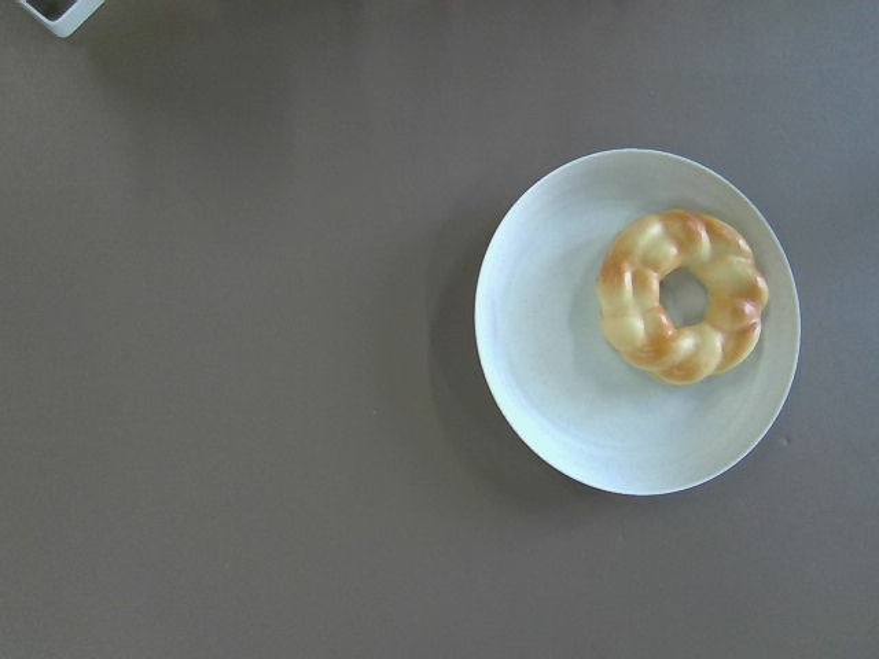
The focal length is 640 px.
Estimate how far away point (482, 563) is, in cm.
38.0
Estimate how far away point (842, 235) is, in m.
0.430
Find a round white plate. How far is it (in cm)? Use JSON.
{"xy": [626, 433], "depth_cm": 39.0}
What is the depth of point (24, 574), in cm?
35.8
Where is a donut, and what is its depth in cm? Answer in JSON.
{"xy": [676, 239], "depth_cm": 38.6}
